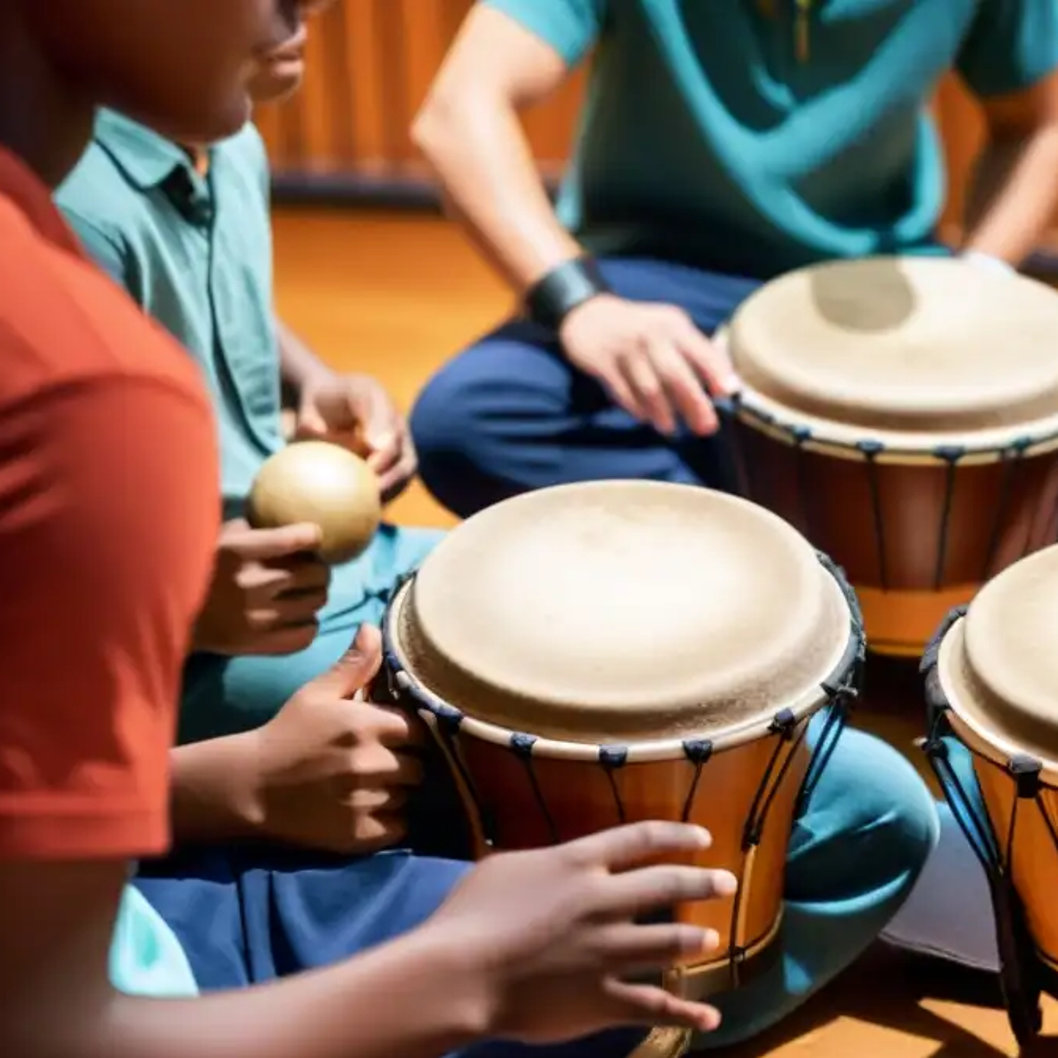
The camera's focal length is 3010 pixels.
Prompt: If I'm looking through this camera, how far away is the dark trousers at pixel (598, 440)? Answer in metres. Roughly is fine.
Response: ~2.3 m

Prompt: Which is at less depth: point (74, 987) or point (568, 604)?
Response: Point (74, 987)

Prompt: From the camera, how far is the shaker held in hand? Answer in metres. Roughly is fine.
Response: ~1.7 m

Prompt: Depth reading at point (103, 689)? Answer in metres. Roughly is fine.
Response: ~1.2 m

